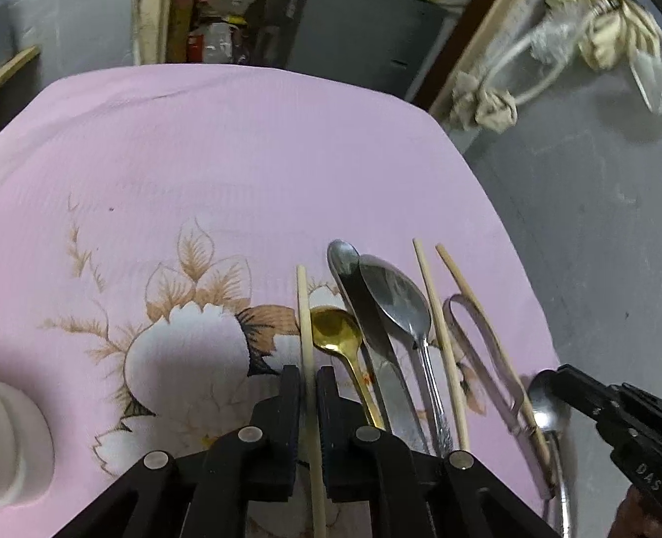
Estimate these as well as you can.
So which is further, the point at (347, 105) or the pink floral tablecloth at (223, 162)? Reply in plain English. Comparing the point at (347, 105) with the pink floral tablecloth at (223, 162), the object at greater depth is the point at (347, 105).
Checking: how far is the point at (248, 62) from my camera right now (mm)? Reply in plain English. The camera sees the point at (248, 62) at a depth of 1181 mm.
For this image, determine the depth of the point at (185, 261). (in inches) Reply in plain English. In camera coordinates, the point at (185, 261) has a depth of 5.0 in.
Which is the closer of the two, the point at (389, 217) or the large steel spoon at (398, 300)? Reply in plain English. Comparing the point at (389, 217) and the large steel spoon at (398, 300), the smaller distance from the camera belongs to the large steel spoon at (398, 300).
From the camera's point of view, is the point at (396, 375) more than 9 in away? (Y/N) N
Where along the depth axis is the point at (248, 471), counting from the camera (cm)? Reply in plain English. The point at (248, 471) sits 6.0 cm from the camera.
